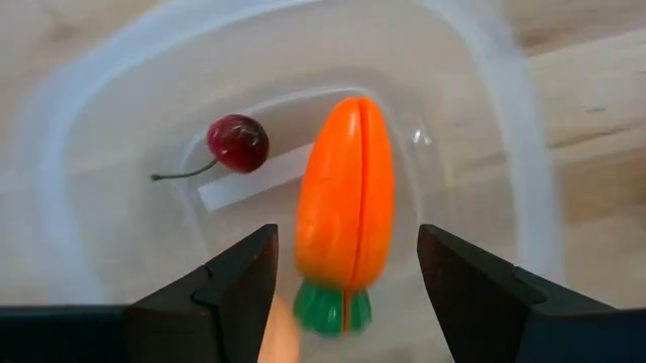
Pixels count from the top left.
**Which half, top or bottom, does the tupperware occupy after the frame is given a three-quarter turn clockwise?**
Bottom

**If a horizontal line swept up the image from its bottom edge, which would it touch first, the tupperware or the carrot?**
The carrot

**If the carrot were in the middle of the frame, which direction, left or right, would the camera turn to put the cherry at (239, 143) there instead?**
Left

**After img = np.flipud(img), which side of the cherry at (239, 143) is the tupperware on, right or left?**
Left

